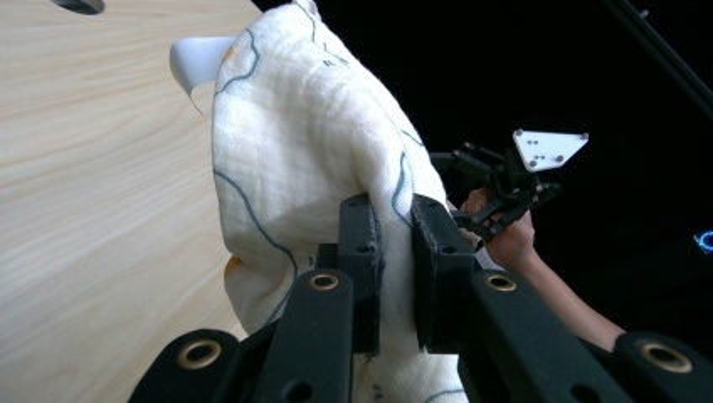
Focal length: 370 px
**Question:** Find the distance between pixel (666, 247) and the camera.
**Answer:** Relative to the camera, pixel (666, 247) sits at a depth of 110.9cm.

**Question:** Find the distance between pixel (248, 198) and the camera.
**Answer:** Relative to the camera, pixel (248, 198) sits at a depth of 11.3cm.

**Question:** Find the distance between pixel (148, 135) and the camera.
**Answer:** Relative to the camera, pixel (148, 135) sits at a depth of 31.5cm.

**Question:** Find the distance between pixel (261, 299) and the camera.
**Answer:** Relative to the camera, pixel (261, 299) sits at a depth of 13.4cm.

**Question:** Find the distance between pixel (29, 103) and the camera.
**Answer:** Relative to the camera, pixel (29, 103) sits at a depth of 26.8cm.

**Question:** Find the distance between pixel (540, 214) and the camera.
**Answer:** Relative to the camera, pixel (540, 214) sits at a depth of 123.4cm.

